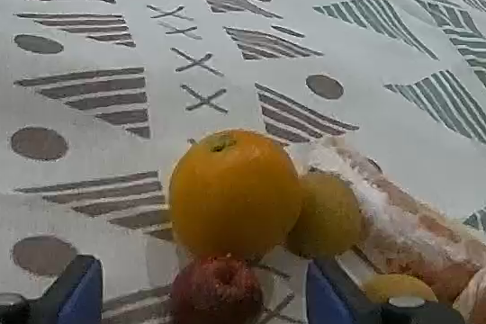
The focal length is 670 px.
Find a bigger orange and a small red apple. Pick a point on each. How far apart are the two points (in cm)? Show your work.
Bigger orange: at (232, 187), depth ~ 18.0 cm
Small red apple: at (217, 297), depth ~ 15.9 cm
Difference in the image plane ~ 2.5 cm
Depth difference = 18.0 - 15.9 = 2.1 cm
Total distance = sqrt(difference in the image plane**2 + depth difference**2) = sqrt(2.5**2 + 2.1**2) = 3.3 cm
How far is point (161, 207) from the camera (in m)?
0.205
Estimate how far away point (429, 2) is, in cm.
45.9
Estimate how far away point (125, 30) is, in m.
0.278
